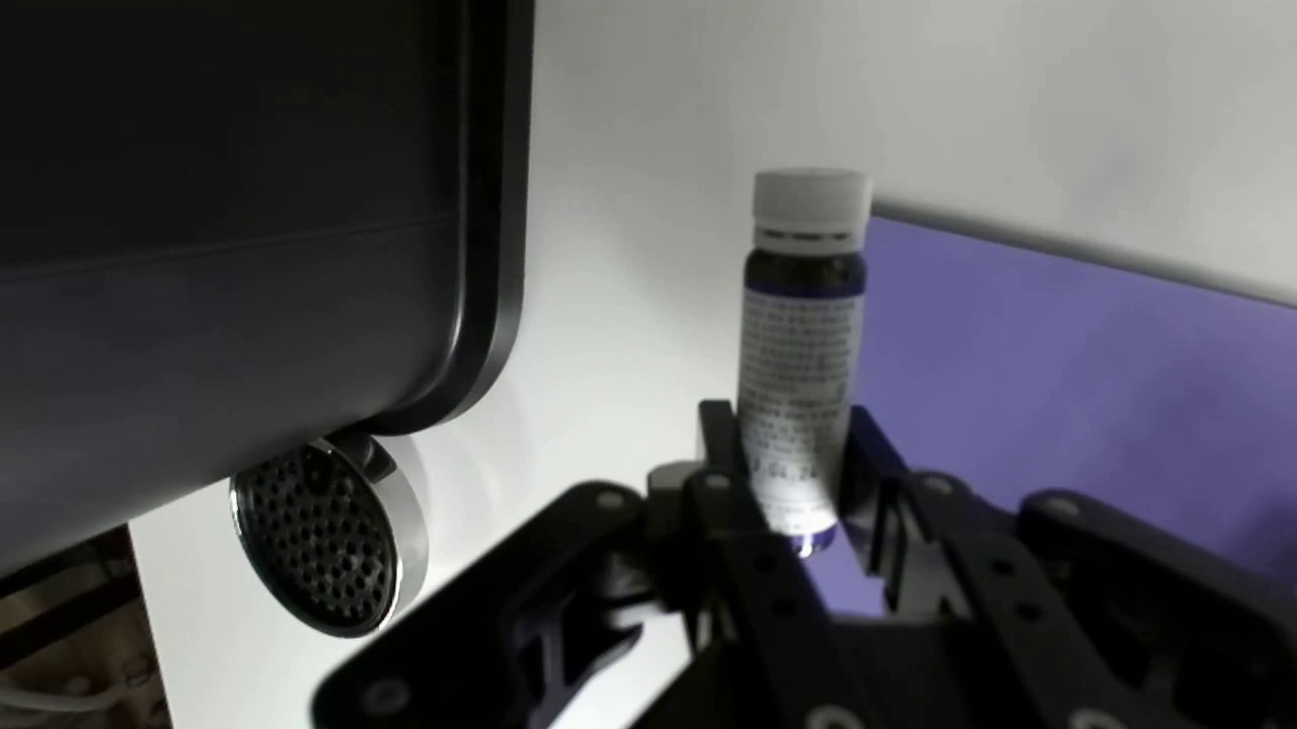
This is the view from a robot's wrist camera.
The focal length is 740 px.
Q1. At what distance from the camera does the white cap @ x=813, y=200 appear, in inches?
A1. 5.3

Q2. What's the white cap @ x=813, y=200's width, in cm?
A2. 2.1

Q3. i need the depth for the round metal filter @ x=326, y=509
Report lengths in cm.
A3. 28.3

